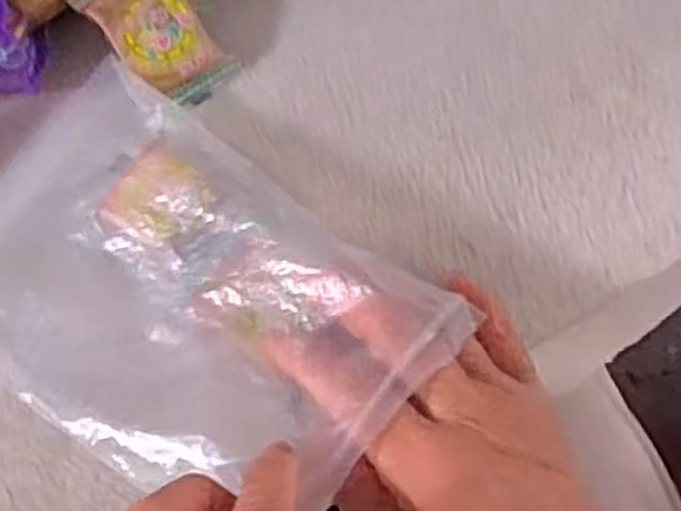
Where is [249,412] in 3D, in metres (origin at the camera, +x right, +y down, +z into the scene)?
(-0.033, 0.055, 0.316)

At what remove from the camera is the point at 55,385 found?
1.109 feet

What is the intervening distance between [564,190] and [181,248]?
159mm

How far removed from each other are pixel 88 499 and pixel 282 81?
197 millimetres

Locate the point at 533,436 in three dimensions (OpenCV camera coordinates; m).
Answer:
(0.062, 0.059, 0.305)

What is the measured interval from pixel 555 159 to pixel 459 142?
40 millimetres

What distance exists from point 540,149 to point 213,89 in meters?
0.143

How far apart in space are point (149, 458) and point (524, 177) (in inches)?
7.49

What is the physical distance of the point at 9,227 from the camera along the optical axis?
37.0 cm

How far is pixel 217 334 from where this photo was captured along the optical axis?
336 mm

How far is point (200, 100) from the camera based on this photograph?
15.55 inches

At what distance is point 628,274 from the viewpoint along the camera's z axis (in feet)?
1.222

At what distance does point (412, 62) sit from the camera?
40.8cm

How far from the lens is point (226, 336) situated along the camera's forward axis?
33.4cm

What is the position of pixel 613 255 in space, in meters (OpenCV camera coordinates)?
(0.106, 0.000, 0.372)

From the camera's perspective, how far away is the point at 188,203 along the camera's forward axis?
34.6cm

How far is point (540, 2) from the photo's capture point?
420mm

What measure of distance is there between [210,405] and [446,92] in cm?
17.6
